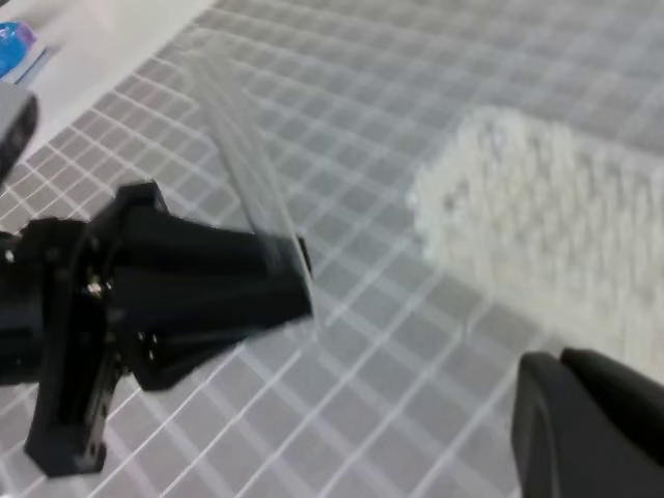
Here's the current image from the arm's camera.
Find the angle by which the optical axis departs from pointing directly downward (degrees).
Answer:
around 45°
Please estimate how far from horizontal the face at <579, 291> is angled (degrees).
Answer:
around 74°
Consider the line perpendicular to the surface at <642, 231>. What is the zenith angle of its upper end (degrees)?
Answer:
around 4°
